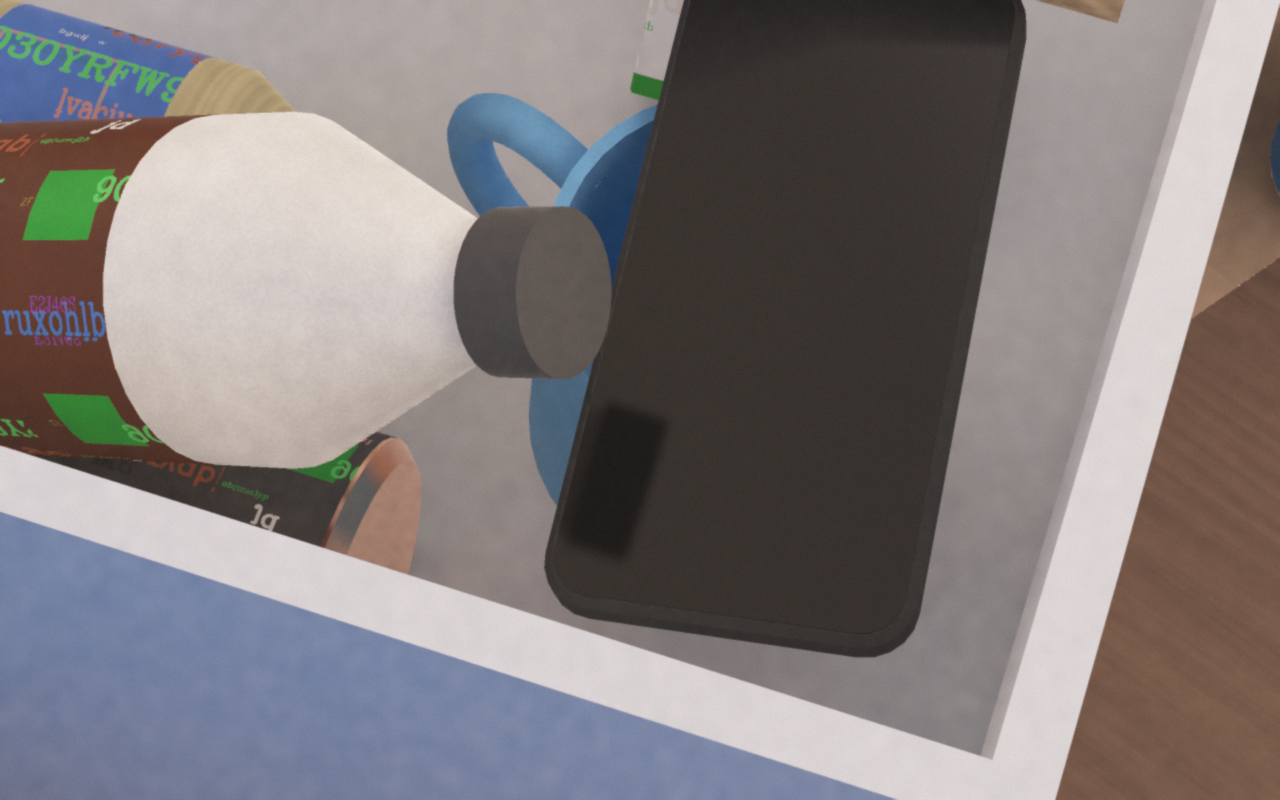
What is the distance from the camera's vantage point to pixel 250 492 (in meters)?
0.564

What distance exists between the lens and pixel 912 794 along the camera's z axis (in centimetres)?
38.4

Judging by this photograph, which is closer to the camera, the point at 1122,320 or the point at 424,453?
the point at 1122,320

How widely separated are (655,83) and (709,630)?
236 millimetres

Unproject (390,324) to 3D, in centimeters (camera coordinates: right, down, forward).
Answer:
(-4.3, -1.3, 45.6)

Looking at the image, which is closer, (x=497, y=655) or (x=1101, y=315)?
(x=497, y=655)

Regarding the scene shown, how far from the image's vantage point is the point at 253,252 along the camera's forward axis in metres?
0.457

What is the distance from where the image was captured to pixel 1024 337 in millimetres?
663

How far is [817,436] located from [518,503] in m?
0.176

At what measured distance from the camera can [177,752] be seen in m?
0.498

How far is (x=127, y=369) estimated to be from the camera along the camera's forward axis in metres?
0.469

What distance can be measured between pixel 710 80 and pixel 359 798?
0.156m

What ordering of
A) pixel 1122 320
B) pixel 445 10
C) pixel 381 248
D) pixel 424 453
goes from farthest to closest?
pixel 445 10
pixel 424 453
pixel 381 248
pixel 1122 320

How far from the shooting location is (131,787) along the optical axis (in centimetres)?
53.5

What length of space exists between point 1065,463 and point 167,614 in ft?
0.945

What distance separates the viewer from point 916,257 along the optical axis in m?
0.494

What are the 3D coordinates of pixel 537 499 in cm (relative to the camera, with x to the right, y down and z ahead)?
(-2.5, 2.4, 64.4)

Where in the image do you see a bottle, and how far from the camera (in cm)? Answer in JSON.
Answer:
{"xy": [261, 289], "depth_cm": 45.6}
